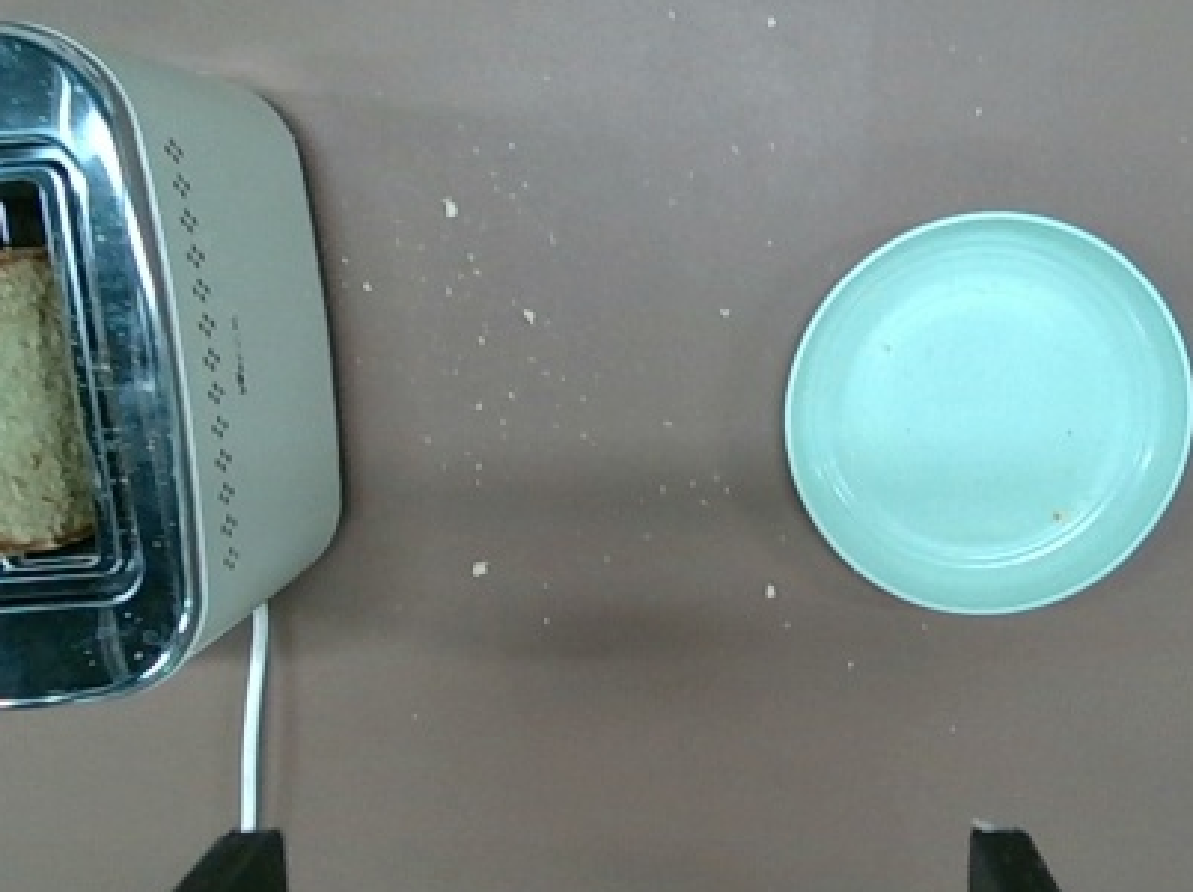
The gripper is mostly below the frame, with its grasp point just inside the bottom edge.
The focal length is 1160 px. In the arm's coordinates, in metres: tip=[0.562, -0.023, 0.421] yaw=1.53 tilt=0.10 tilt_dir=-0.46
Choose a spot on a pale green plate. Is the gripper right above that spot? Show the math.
Pale green plate: at (989, 382)
Going straight down, the gripper lands at: (719, 387)
Offset right in the picture ≈ 0.135 m
Offset up in the picture ≈ 0.002 m
Picture right, in the arm's axes = (cos(yaw), sin(yaw)) = (cos(1.53), sin(1.53)) = (0.041, 0.999)
Picture up, in the arm's axes = (-sin(yaw), cos(yaw)) = (-0.999, 0.041)
Move = offset right × picture right + offset up × picture up = 0.135 × (0.041, 0.999) + 0.002 × (-0.999, 0.041) = (0.004, 0.135) m
New position = tip + move = (0.562, -0.023) + (0.004, 0.135) = (0.566, 0.112) m
Length of the move = √(0.004² + 0.135²) = 0.135 m
Lined up (within 0.02 m)? 0.135 ≥ 0.02, so no
